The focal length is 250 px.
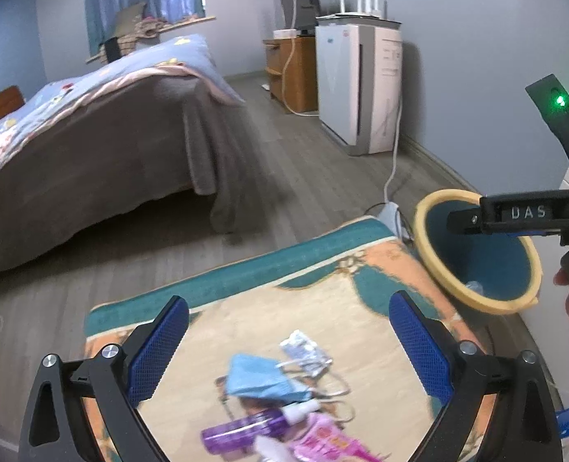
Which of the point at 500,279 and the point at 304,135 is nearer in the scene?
the point at 500,279

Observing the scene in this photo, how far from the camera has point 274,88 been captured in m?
1.57

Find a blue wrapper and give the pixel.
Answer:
(261, 378)

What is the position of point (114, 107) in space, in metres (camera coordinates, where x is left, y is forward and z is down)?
(0.449, 0.494, -0.321)

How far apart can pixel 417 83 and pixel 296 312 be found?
3.322ft

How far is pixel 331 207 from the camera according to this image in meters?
0.80

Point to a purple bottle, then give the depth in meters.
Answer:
(245,431), 0.185 meters

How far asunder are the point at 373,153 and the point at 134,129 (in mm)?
946

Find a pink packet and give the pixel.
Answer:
(331, 448)

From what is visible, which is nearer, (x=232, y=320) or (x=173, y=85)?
(x=232, y=320)

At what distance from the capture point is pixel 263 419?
0.645ft

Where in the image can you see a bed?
(85, 140)

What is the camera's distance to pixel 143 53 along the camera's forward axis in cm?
54.6

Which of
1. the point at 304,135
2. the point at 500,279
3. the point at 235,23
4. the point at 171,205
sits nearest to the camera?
the point at 500,279

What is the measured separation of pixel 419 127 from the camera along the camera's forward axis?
90.1 cm

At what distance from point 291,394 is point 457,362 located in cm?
20.8

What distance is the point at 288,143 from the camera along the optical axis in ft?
3.81

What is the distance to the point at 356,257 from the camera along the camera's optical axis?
34.9cm

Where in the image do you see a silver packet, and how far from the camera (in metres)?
(304, 349), 0.272 metres

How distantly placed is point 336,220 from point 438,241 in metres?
0.35

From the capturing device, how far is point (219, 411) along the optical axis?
22.3 cm

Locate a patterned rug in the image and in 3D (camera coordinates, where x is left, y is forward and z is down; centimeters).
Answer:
[331,308], at (-5.9, 30.5, 9.8)

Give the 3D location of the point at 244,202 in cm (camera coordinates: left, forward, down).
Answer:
(13.8, 86.0, -9.9)
